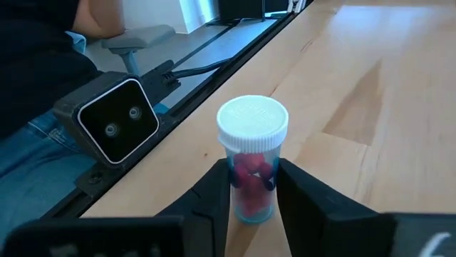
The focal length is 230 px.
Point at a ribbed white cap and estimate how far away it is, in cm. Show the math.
Location: (252, 116)
Edges: (217, 124), (287, 124)
Apparent size = 287 - 217 = 70 px
Actual size ≈ 2.4 cm
Depth = focal length × actual size / apparent size = 230 × 2.4 / 70 = 7.9 cm
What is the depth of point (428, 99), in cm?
16.8
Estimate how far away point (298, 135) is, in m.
0.159
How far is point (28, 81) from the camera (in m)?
0.417
